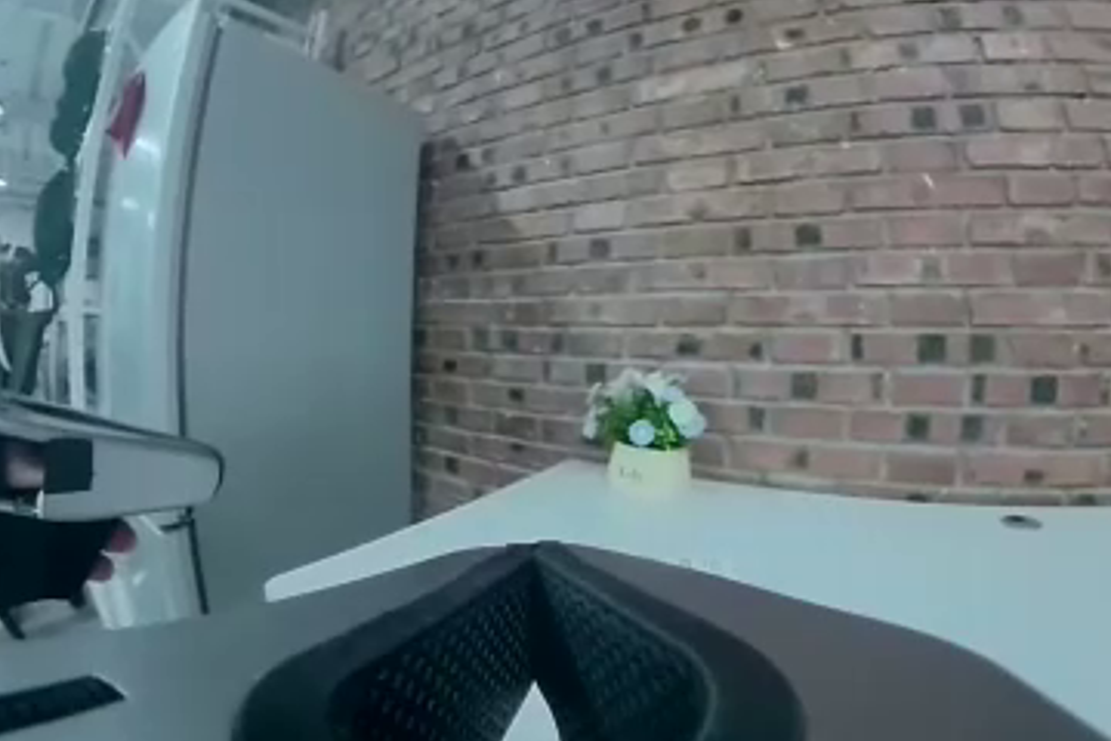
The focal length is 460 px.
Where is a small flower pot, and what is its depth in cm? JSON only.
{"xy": [640, 470], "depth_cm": 64.5}
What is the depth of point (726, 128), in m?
0.727
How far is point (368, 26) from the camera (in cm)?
120.2
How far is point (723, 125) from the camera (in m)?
0.729
